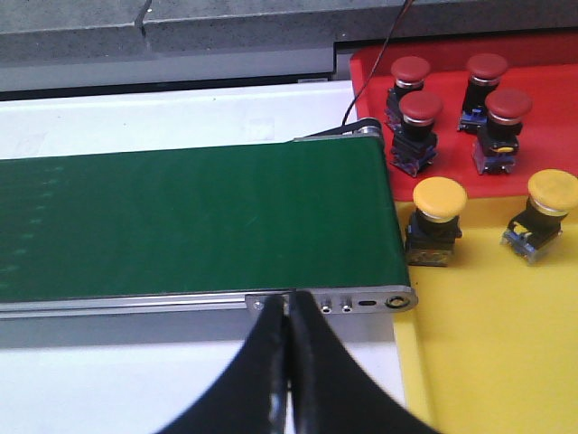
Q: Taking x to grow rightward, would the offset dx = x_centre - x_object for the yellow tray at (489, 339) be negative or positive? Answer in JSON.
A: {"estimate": "negative"}
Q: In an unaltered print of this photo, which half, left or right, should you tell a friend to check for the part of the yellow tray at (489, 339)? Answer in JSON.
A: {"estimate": "right"}
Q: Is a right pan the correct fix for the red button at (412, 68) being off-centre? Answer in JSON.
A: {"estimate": "yes"}
